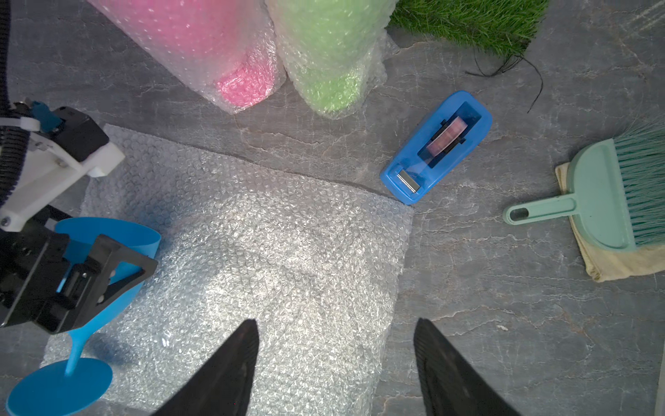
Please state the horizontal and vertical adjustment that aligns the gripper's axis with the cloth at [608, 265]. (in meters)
Right: 0.311 meters, down: 0.091 meters.
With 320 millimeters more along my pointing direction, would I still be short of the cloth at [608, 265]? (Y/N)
N.
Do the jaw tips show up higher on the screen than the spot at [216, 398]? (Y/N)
Y.
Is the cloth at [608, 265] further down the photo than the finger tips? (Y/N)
N.
